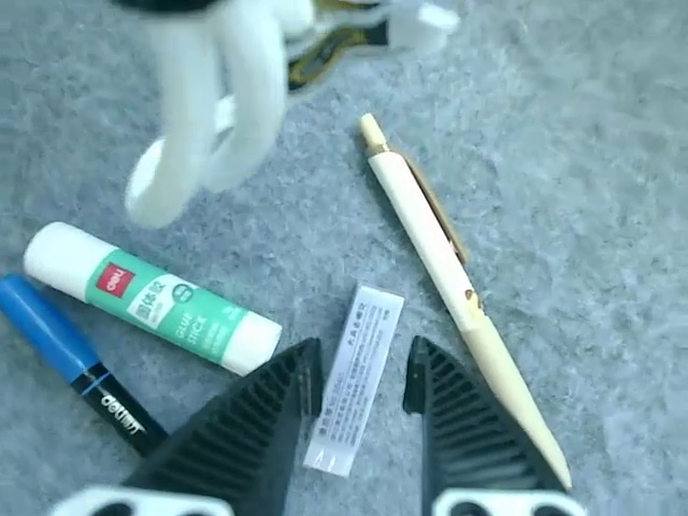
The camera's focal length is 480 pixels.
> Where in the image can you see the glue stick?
(149,306)
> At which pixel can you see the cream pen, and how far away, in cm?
(445,280), 15.8 centimeters
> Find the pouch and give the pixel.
Pouch not found
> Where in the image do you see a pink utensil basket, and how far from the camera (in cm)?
Not in this picture
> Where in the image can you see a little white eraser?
(356,388)
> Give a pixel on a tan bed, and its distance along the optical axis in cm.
Not in frame
